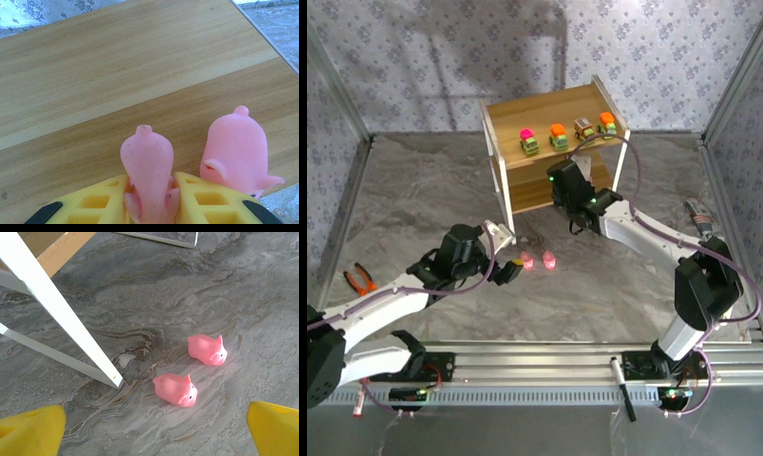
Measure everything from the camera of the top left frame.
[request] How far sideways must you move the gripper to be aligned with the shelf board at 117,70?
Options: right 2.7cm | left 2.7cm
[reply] left 2.7cm
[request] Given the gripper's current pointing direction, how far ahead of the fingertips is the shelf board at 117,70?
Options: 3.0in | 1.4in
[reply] 3.0in
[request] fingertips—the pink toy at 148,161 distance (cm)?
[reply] 1.6cm
